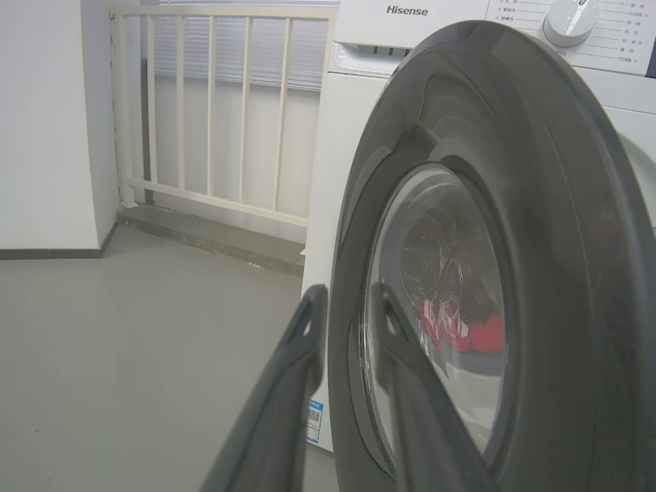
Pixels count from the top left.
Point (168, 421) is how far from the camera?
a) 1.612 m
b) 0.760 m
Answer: b
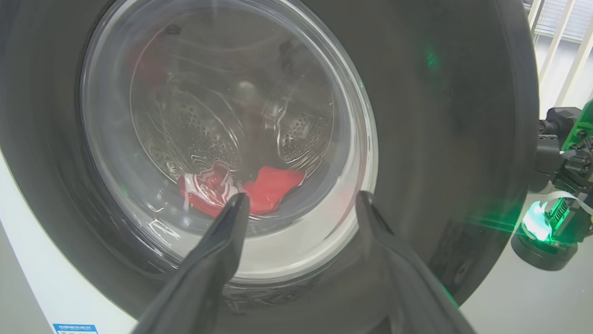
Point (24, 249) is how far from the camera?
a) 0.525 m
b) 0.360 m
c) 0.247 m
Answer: b
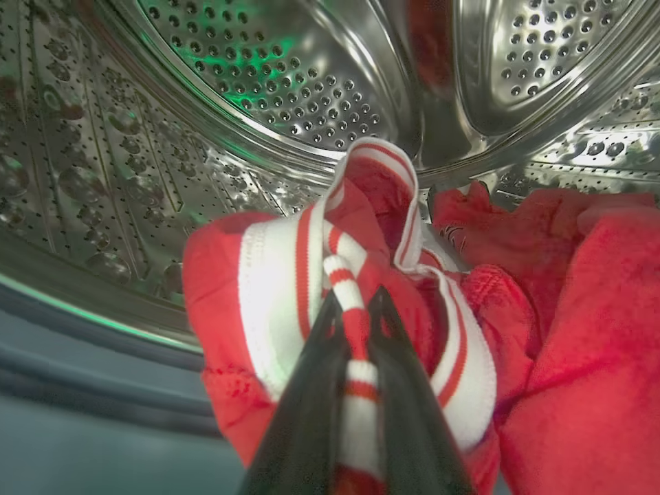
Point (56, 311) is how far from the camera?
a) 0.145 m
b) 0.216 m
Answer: a
